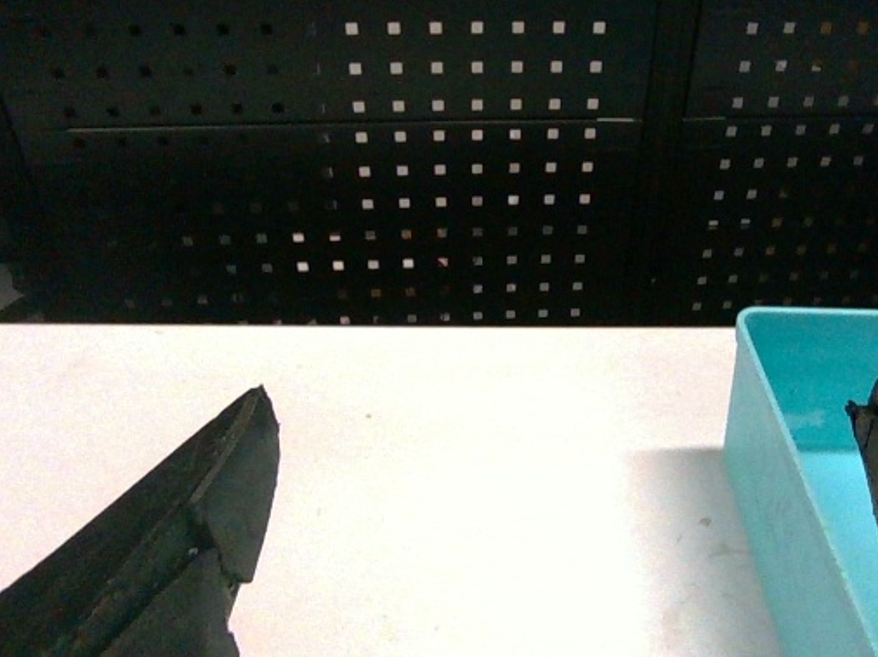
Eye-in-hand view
> How far would my fingertips travel in a straight line to get to the blue box seen at (826, 574)? A rough figure will do. Answer in a sentence.
Distance from the claw tips to the blue box seen at (826, 574) is estimated at 20 cm.
